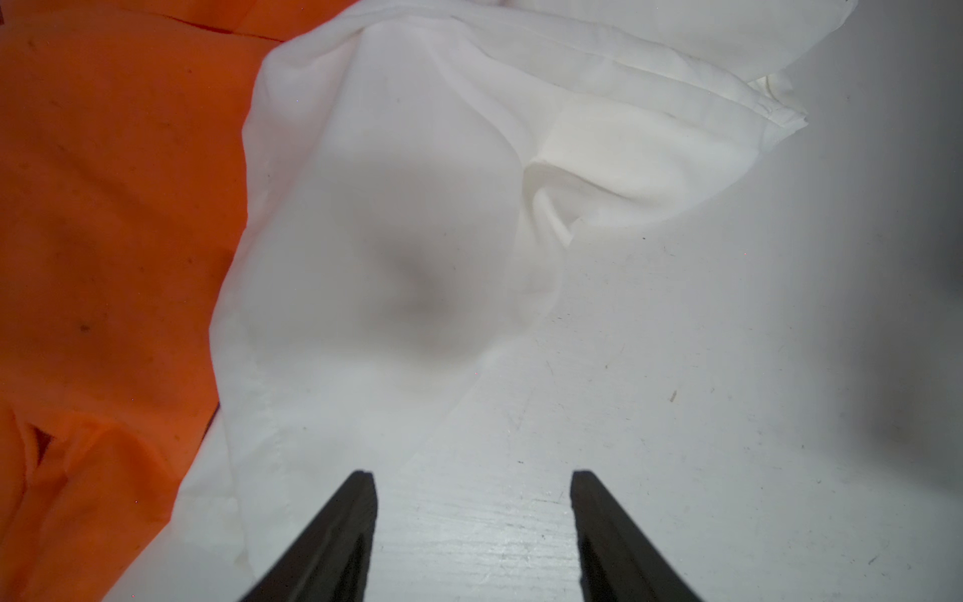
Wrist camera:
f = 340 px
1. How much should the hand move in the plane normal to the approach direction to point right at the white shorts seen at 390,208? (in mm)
39mm to the left / 52mm up
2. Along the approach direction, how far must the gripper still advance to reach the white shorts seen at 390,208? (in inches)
3.5in
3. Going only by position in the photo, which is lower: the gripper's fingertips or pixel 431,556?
pixel 431,556
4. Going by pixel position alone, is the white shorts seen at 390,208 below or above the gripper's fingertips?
above
